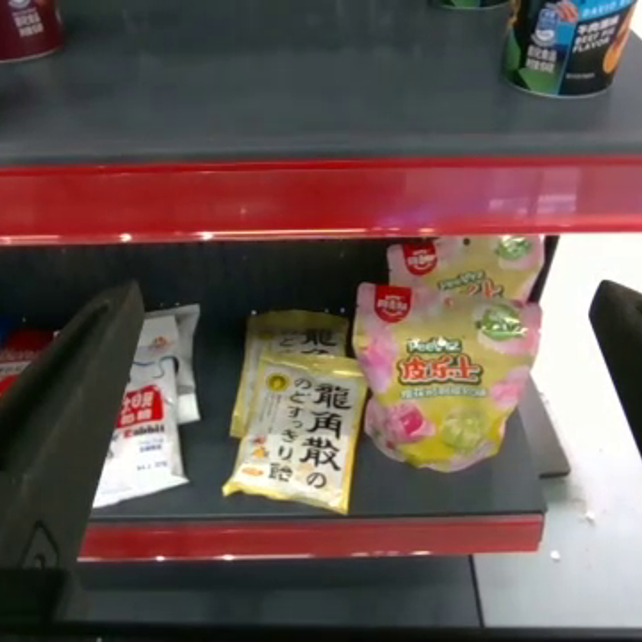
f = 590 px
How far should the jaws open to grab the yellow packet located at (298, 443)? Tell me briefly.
Around 11.9 cm, I'd say.
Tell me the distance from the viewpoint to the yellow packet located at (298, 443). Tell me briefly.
64.0 cm from the camera.
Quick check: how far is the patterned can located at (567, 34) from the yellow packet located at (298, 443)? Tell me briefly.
46.2 cm
